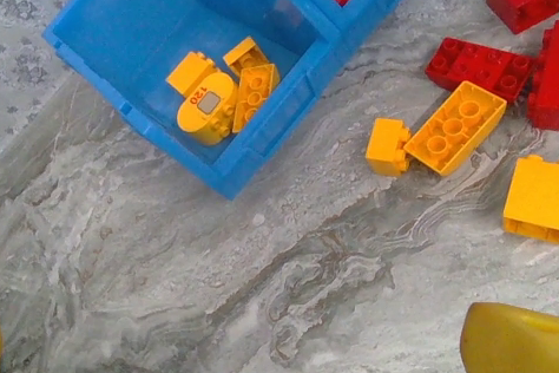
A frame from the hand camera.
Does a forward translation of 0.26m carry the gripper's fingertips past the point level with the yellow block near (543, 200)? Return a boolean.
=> true
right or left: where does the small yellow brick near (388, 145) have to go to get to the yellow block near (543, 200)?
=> right
